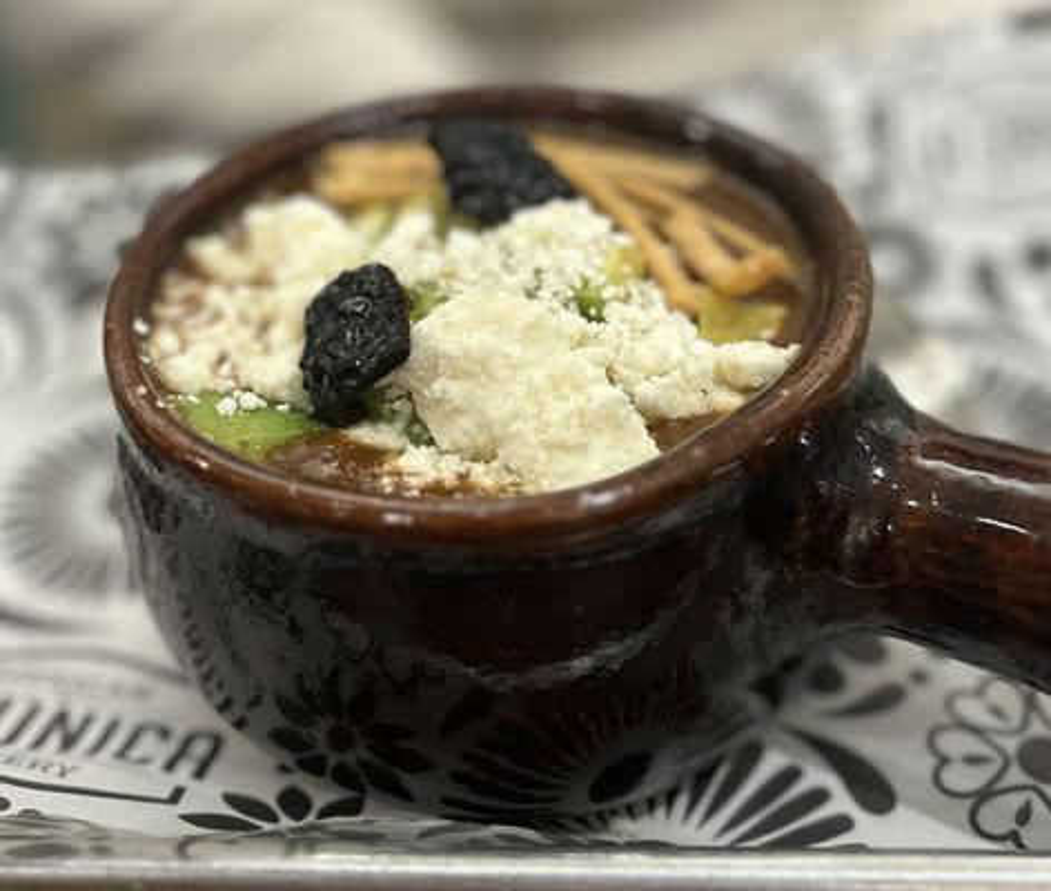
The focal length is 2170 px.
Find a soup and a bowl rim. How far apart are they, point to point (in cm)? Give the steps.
Soup: pixel (477, 315), depth: about 33.3 cm
Bowl rim: pixel (524, 508), depth: about 31.0 cm
Gap in the image plane: about 3.0 cm
Depth gap = 33.3 - 31.0 = 2.3 cm
Distance = sqrt(gap in the image plane^2 + depth gap^2) = sqrt(3.0^2 + 2.3^2) = 3.8 cm
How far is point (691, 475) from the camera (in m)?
0.31
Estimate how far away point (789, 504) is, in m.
0.33
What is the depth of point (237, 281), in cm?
38.4
